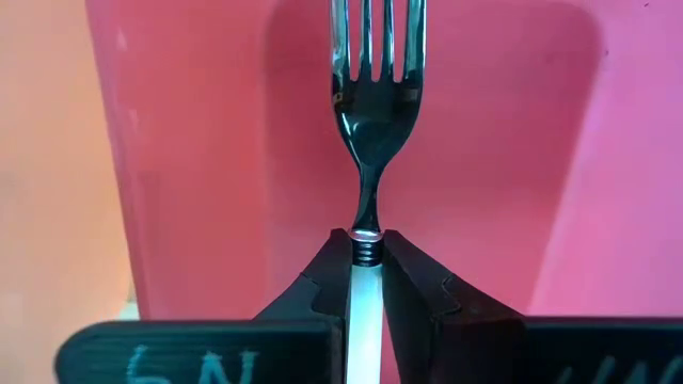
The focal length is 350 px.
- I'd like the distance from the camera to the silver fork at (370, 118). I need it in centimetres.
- Roughly 9.6 centimetres from the viewpoint.
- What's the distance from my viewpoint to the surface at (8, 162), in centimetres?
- Maybe 12.8 centimetres.
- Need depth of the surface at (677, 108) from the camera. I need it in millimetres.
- Around 113 millimetres.
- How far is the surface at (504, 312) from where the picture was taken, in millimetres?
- Maybe 61 millimetres.
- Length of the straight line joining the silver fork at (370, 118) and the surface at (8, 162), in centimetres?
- Best guess: 13.7 centimetres.
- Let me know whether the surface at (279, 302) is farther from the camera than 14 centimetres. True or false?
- false
